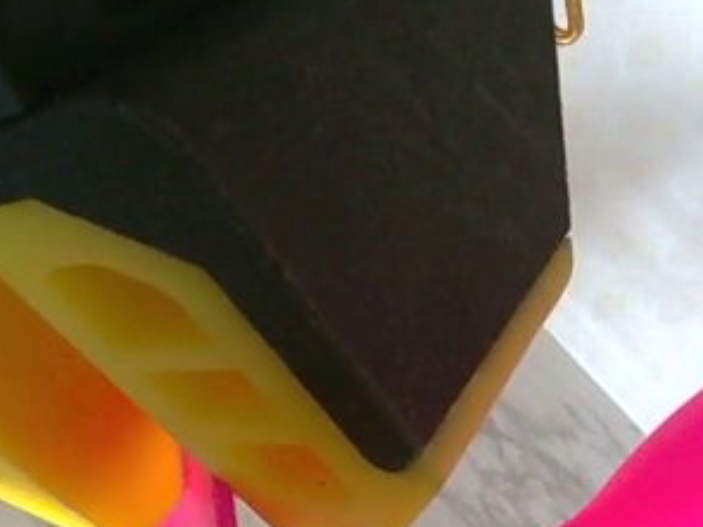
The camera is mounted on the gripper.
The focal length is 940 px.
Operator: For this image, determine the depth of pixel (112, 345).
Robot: roughly 70 millimeters
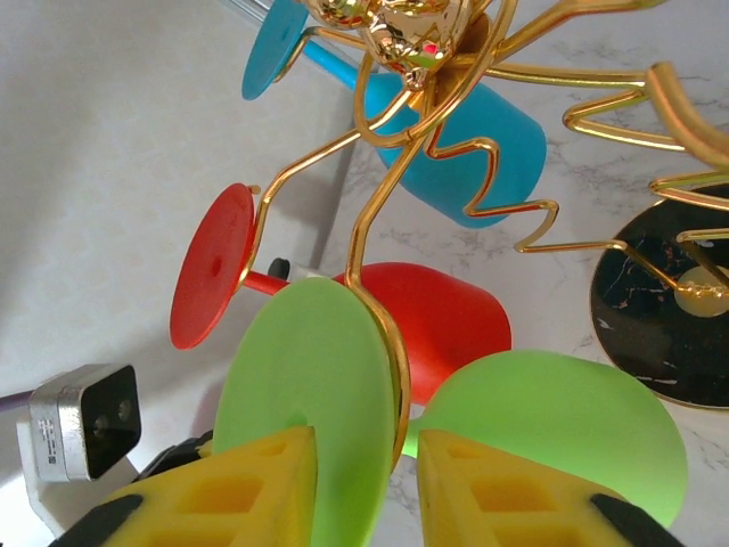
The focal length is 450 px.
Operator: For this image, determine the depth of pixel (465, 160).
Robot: roughly 258 millimeters
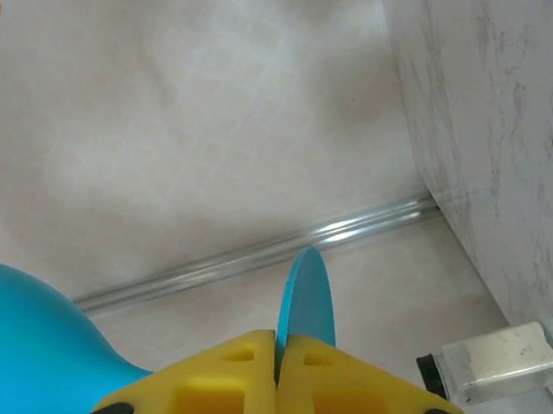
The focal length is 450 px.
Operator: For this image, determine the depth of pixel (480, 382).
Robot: roughly 354 millimeters
